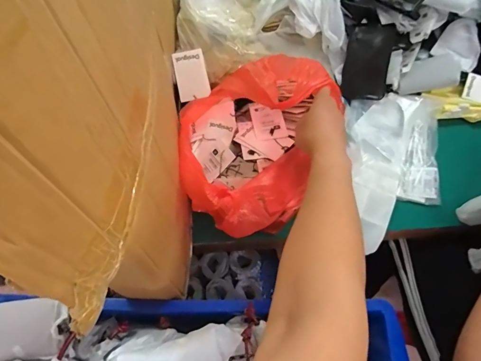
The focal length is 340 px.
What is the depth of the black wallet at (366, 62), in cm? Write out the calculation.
Edges: (376, 25), (362, 98)
Physical span ~ 15.9 cm
Span in pixels = sqrt((376 - 362)**2 + (98 - 25)**2) = 74 px
Depth = focal length * physical span / span in pixels = 340 * 15.9 / 74 = 73.1 cm
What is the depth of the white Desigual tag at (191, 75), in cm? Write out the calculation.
Edges: (186, 51), (196, 99)
Physical span ~ 9.6 cm
Span in pixels = sqrt((196 - 186)**2 + (99 - 51)**2) = 49 px
Depth = focal length * physical span / span in pixels = 340 * 9.6 / 49 = 66.6 cm
